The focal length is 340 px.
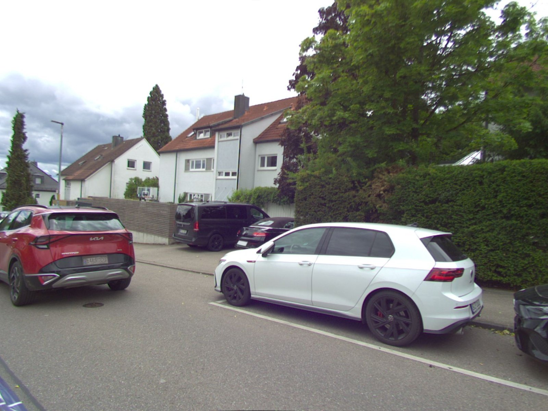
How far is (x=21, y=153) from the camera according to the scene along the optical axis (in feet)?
125

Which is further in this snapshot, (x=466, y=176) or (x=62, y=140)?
(x=62, y=140)

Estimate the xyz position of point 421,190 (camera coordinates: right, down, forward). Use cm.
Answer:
(331, -33, 788)

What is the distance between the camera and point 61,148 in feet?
56.4

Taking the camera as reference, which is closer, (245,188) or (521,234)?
(521,234)

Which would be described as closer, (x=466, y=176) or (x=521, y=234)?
(x=521, y=234)

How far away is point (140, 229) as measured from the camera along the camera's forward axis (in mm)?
5169

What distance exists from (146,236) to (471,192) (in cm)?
638

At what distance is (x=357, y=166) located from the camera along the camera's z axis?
9.14 metres

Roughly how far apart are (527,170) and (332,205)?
13.6 ft

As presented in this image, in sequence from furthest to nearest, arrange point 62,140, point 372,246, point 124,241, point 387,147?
point 62,140 > point 387,147 > point 124,241 > point 372,246

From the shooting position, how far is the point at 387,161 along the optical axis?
402 inches

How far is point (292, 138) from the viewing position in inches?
626

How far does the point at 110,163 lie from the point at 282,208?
2807 centimetres

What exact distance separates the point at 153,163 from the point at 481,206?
38.1 meters

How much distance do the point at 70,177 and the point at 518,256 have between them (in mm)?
44076

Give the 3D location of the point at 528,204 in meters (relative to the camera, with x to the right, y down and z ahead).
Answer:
(4.80, -0.02, 6.70)

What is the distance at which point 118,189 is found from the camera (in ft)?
122

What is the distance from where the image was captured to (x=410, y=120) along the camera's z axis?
8673 mm

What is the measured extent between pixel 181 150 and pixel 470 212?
82.1 feet

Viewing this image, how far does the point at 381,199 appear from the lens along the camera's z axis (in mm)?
8756

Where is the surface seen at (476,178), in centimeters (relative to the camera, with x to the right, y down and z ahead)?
(415, -53, 724)

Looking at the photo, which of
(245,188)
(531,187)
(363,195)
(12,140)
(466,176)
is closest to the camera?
(531,187)
